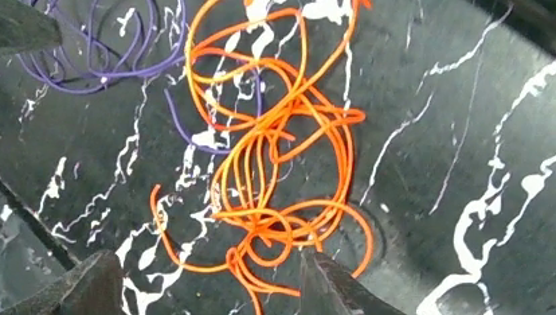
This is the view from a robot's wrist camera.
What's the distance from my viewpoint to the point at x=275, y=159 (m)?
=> Looks like 0.270 m.
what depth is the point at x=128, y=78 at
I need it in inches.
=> Looks like 12.2 in.
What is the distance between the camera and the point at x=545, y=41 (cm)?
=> Around 22.3 cm.
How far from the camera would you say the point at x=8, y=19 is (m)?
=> Approximately 0.168 m.
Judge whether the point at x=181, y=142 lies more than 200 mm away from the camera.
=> yes
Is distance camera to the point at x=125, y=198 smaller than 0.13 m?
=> no
